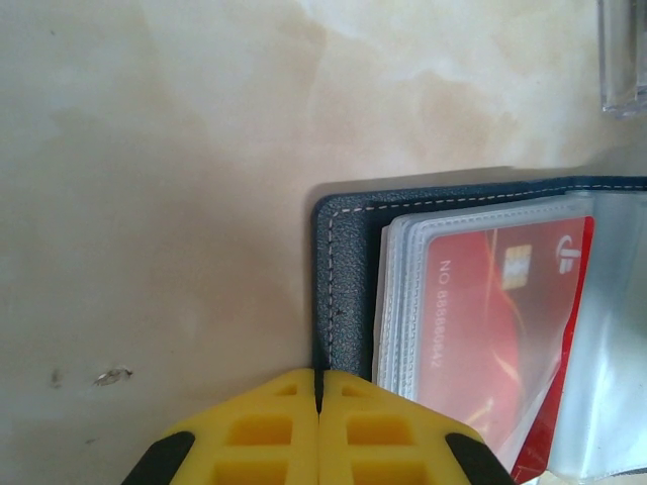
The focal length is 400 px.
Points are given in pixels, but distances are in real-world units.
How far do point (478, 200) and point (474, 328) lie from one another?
3.2 cm

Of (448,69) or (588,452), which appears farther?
(588,452)

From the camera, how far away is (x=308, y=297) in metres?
0.089

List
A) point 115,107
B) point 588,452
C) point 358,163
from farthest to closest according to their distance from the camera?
point 588,452 → point 358,163 → point 115,107

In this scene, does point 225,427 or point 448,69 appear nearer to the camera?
point 225,427

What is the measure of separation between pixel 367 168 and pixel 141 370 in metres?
0.062

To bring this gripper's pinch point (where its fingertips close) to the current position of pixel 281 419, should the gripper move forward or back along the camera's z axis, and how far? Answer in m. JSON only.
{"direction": "back", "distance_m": 0.023}

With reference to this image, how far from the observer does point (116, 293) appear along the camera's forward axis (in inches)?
2.83

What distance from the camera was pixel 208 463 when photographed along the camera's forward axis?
56 millimetres

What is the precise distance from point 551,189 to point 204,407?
10.6cm

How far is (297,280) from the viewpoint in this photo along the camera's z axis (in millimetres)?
86

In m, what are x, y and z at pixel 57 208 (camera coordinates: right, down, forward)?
(-0.042, -0.006, 0.064)

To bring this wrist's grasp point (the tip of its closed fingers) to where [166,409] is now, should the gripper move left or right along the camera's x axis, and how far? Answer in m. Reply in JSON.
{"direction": "left", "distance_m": 0.032}

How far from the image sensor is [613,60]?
109 millimetres

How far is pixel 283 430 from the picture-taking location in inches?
2.80

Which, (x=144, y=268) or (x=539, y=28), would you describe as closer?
(x=144, y=268)

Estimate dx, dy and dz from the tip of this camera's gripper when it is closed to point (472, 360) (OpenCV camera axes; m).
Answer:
(0.038, -0.006, 0.005)

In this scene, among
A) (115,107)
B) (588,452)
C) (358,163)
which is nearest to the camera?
(115,107)

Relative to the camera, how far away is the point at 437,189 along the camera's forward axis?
0.307 ft

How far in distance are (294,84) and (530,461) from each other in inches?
5.04

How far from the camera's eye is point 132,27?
62mm

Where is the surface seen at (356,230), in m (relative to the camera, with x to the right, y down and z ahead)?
(0.008, -0.003, 0.086)

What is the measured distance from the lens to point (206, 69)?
68 mm

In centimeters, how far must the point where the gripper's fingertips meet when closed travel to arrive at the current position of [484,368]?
4.3

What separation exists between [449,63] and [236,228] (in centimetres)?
5.9

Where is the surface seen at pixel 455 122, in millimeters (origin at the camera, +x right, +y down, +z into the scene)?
(32, -29, 93)

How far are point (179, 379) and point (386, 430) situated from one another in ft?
0.139
